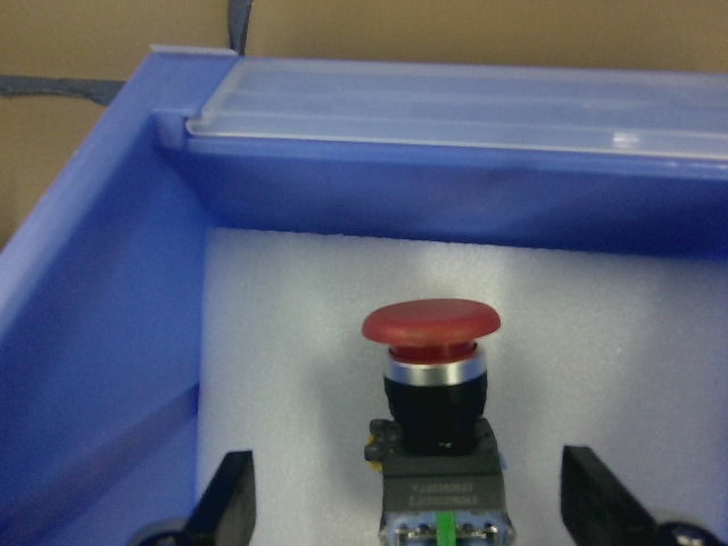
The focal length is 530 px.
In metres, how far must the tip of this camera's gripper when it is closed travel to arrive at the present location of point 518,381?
0.05

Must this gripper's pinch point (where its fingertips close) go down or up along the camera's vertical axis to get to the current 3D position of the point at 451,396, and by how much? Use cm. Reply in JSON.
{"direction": "up", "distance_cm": 2.4}

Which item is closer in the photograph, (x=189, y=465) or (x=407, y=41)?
(x=189, y=465)

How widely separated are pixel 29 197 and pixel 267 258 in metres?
0.11

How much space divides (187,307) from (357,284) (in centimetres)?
5.4

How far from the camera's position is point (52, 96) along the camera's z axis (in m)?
0.21

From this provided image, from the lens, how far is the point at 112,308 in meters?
0.12

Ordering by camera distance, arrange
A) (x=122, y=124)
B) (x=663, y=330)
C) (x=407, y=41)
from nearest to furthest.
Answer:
(x=122, y=124), (x=663, y=330), (x=407, y=41)

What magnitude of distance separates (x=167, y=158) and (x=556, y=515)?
0.16m

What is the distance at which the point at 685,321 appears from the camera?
0.17 metres

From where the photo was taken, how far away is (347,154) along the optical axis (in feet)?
0.45

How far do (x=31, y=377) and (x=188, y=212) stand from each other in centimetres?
7.1

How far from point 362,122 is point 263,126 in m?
0.03

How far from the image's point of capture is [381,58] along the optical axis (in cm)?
19.9

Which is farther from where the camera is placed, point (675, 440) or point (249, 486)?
point (675, 440)

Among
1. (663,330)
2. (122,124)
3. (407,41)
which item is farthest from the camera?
(407,41)

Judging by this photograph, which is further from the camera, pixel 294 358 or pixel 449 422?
pixel 294 358

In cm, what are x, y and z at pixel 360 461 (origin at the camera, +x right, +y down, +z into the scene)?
(-0.2, 6.4, 17.9)

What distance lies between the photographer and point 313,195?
154 mm

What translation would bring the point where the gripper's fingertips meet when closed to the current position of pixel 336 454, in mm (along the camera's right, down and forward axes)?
(-22, 4, 19)

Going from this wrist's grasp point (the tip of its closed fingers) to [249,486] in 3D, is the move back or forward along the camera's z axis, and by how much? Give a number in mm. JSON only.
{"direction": "back", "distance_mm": 18}

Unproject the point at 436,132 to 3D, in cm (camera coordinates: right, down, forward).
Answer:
(1.8, -3.6, 13.5)

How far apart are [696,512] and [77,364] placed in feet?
0.61

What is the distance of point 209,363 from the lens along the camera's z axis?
7.03 inches

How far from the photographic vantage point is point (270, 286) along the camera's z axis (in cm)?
17.7

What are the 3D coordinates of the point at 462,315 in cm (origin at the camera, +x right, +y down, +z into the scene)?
(2.7, 1.2, 14.9)

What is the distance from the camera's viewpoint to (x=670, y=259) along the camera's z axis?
0.17 meters
